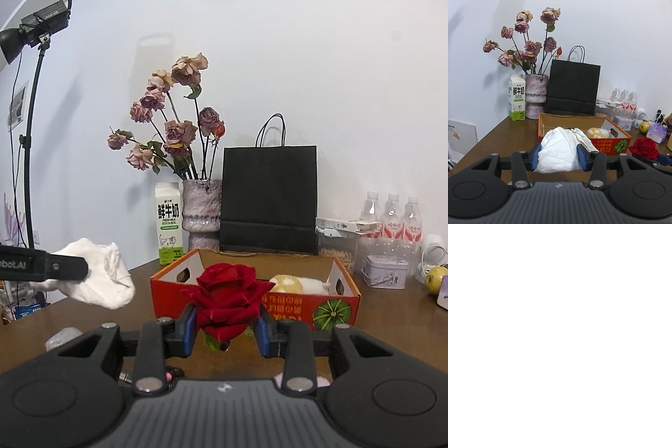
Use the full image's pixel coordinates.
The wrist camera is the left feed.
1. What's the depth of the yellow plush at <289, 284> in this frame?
16.6 in
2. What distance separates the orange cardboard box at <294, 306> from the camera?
13.5 in
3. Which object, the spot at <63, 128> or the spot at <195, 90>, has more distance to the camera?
the spot at <63, 128>
